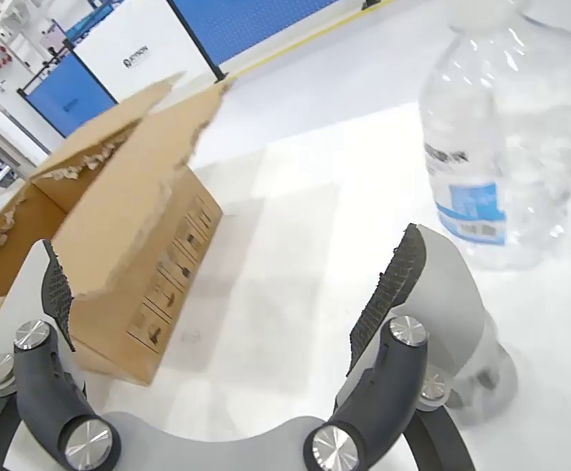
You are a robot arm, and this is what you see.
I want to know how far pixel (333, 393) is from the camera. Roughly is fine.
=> 10 inches.
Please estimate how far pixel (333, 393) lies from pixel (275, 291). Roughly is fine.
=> 4 inches.
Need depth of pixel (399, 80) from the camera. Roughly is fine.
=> 65 inches.
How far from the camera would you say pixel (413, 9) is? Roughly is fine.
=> 81 inches.
